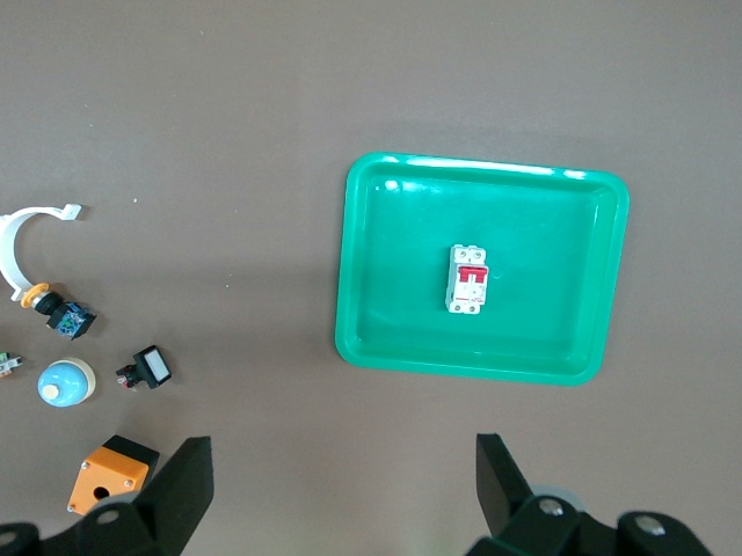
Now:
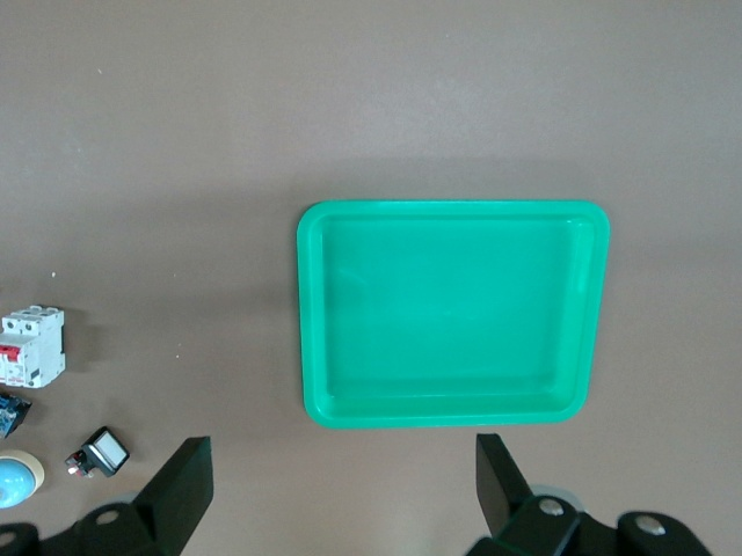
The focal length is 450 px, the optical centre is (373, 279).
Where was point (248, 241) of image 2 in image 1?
[303, 186]
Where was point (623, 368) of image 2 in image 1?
[638, 344]
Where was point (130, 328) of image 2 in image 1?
[191, 255]
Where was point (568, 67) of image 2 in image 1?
[598, 56]
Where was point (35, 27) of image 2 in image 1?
out of view
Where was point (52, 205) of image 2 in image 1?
[145, 140]
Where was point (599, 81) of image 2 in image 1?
[625, 70]
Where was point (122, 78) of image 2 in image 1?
[219, 39]
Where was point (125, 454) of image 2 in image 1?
[168, 373]
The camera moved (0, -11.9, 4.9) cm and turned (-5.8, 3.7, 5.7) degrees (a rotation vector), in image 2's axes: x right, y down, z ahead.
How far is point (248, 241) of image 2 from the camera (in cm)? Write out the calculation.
Match in image 1: (303, 186)
Lens distortion: small
With the camera's turn undone = (303, 186) rotated by (5.8, -3.7, -5.7) degrees = (259, 145)
Disparity in y = 145 − 241 = -96 px
Pixels from centre = 145 − 279 = -134 px
Depth = (focal length × move down − pixels from centre × move ahead) ÷ disparity = (450 × (-11.9) − (-134) × 4.9) ÷ (-96) = (-5355 − (-656.6)) ÷ (-96) = -4698.4 ÷ (-96) = 48.9 cm
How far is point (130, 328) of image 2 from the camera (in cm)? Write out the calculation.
Match in image 1: (191, 255)
Lens distortion: small
With the camera's turn undone = (191, 255) rotated by (5.8, -3.7, -5.7) degrees = (151, 228)
Disparity in y = 228 − 328 = -100 px
Pixels from centre = 228 − 279 = -51 px
Depth = (focal length × move down − pixels from centre × move ahead) ÷ disparity = (450 × (-11.9) − (-51) × 4.9) ÷ (-100) = (-5355 − (-249.9)) ÷ (-100) = -5105.1 ÷ (-100) = 51.1 cm
